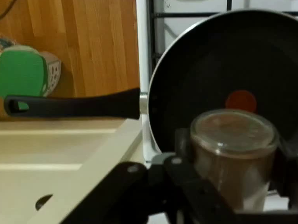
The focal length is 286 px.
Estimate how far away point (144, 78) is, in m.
0.47
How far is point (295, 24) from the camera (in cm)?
35.2
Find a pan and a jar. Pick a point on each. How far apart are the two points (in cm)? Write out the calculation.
Pan: pixel (252, 59), depth ≈ 40.3 cm
Jar: pixel (234, 135), depth ≈ 14.9 cm
Difference across the image ≈ 12.2 cm
Depth difference = 40.3 - 14.9 = 25.4 cm
Total distance = sqrt(difference across the image^2 + depth difference^2) = sqrt(12.2^2 + 25.4^2) = 28.2 cm
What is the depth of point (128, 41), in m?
1.42
